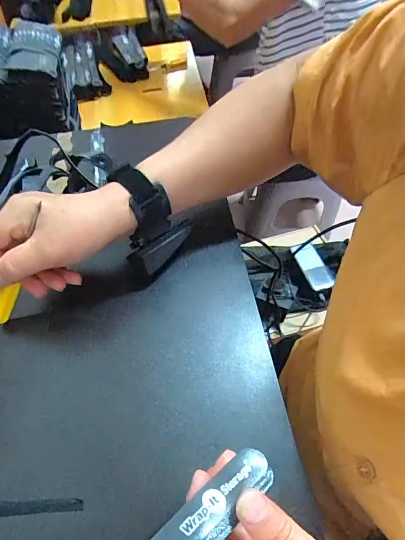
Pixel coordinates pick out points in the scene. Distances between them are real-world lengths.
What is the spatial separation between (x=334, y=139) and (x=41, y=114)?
58.3 cm

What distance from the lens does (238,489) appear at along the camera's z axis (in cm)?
18.8

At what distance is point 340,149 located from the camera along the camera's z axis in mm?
319

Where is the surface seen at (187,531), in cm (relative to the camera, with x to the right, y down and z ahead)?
(-0.8, 14.1, 16.6)

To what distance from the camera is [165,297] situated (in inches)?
14.27

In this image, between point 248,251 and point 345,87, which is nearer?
point 345,87

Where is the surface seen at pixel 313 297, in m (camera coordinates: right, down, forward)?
(0.221, 0.067, 0.762)

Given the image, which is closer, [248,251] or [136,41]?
[248,251]

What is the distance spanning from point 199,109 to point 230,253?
0.739 meters

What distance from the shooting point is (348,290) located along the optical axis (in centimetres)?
28.8

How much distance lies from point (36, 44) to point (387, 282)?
74.1 centimetres

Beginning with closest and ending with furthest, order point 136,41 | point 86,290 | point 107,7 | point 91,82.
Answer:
point 86,290, point 91,82, point 136,41, point 107,7

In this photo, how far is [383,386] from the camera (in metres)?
0.221

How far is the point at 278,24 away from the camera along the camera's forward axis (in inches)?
33.73

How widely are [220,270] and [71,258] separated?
0.157 metres

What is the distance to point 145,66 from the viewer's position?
3.438ft

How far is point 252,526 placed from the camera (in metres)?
0.175

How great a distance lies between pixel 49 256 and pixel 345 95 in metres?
0.256

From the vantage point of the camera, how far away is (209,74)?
5.234ft

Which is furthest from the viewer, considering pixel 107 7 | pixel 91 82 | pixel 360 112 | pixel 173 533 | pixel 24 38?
pixel 107 7

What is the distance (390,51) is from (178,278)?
0.225 metres

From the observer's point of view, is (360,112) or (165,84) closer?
(360,112)

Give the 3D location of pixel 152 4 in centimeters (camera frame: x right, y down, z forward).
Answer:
(-13.7, -62.6, 98.2)
